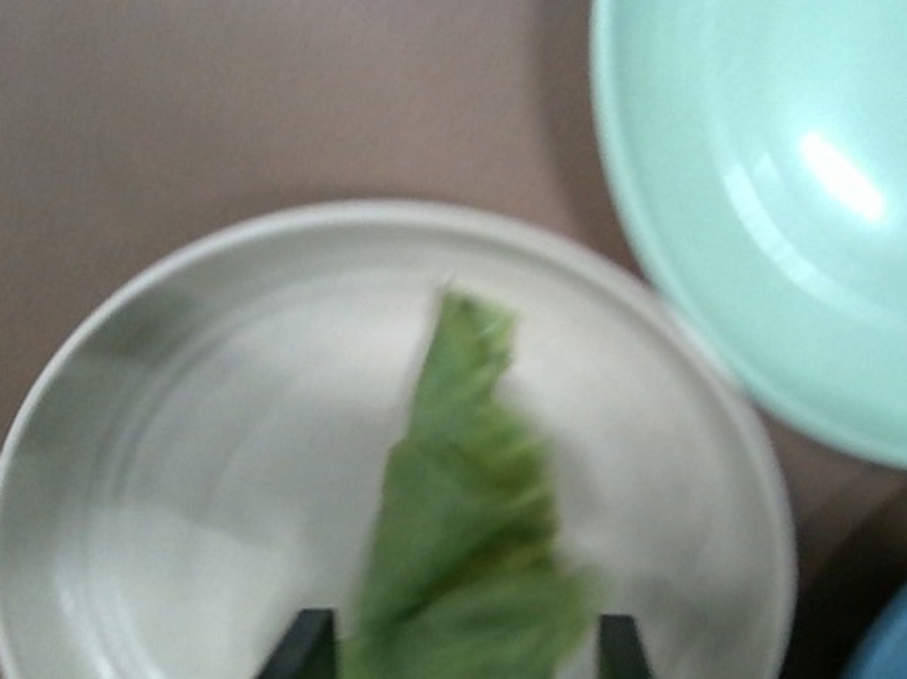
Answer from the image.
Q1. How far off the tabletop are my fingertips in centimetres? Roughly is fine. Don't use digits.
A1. Six centimetres

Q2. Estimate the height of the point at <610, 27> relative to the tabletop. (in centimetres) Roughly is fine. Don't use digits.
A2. Two centimetres

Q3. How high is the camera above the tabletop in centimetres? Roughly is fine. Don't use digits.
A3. Twenty centimetres

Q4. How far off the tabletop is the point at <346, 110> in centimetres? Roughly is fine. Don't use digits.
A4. Zero centimetres

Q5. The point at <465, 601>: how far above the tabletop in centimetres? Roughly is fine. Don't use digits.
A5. Two centimetres

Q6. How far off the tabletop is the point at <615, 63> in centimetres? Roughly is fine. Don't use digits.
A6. Two centimetres

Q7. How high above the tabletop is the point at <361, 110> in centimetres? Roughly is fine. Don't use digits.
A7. Zero centimetres

